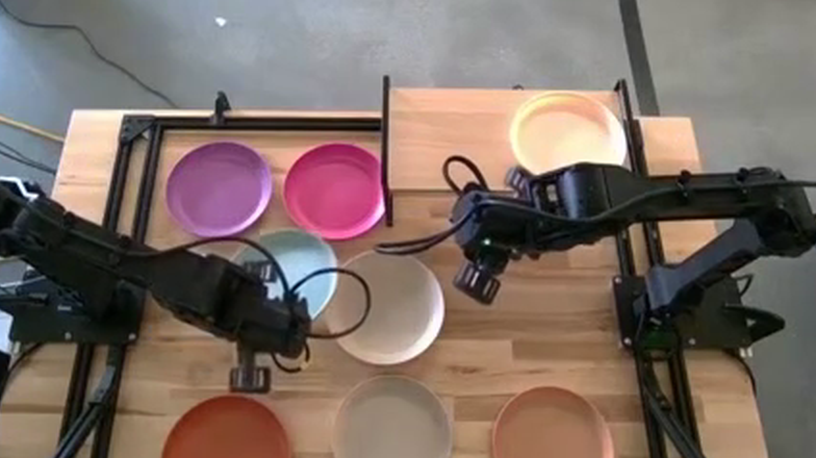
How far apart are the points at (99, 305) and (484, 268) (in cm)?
56.7
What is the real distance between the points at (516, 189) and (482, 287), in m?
0.135
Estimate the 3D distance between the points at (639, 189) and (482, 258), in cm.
22.2
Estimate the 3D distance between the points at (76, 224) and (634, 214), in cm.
57.7
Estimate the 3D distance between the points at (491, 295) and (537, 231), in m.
0.148
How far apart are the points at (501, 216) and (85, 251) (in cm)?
43.9
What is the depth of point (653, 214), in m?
0.628
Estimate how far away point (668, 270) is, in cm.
89.7
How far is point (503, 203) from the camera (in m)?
0.640
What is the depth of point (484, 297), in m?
0.759
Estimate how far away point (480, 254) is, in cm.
77.6
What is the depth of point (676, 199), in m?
0.622
